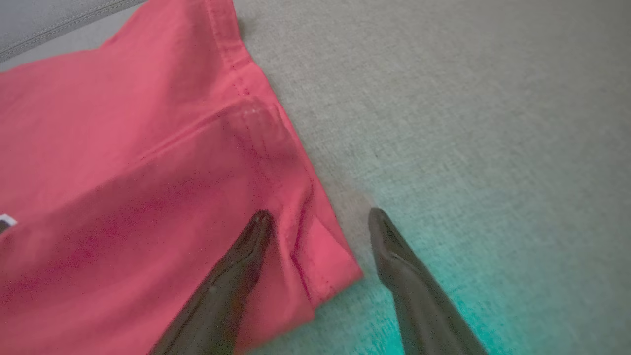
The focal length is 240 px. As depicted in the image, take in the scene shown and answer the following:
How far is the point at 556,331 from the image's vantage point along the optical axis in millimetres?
83

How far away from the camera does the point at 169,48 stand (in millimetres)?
128

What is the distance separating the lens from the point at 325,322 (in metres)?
0.087

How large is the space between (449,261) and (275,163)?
3.12 inches

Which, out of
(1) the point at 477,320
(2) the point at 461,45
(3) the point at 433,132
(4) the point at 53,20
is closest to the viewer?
(1) the point at 477,320

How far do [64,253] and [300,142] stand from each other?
4.18 inches

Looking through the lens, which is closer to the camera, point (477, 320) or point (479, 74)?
point (477, 320)

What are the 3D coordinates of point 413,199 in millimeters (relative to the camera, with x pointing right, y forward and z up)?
(42, 103, -1)

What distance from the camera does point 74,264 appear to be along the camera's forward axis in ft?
0.310

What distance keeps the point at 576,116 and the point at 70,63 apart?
0.977 feet

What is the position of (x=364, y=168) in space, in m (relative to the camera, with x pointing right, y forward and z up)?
(0.022, 0.110, 0.013)

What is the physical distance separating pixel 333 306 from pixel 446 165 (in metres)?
0.078

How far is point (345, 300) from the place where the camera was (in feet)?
0.294

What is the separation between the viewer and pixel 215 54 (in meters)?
0.140

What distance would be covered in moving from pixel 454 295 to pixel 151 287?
11.5 centimetres

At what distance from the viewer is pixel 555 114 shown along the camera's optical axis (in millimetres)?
117

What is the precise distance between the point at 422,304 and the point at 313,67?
13.3cm

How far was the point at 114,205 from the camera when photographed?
90mm

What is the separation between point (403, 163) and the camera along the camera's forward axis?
0.361 feet

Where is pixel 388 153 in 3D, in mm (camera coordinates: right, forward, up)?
(33, 113, 20)

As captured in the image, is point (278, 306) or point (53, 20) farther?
point (53, 20)

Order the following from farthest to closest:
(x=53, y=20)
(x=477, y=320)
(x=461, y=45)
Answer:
(x=53, y=20), (x=461, y=45), (x=477, y=320)

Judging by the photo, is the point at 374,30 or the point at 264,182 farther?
the point at 374,30
